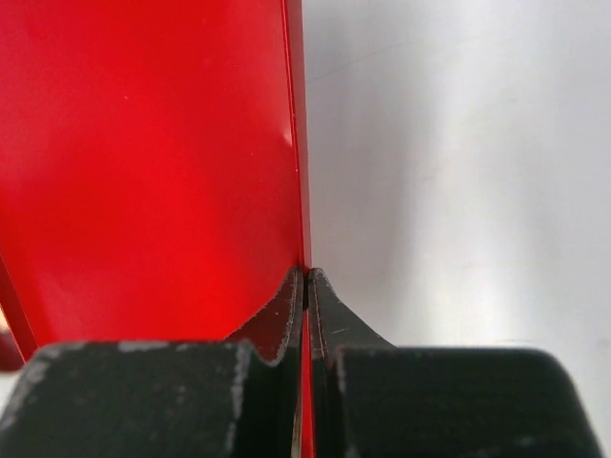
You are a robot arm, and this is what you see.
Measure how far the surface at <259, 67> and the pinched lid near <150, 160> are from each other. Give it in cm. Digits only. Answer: 6.4
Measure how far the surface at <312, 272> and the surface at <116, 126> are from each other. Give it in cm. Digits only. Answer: 10.9
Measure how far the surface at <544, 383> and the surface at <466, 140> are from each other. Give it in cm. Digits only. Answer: 26.2
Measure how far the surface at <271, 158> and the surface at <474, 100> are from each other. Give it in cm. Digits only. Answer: 18.0
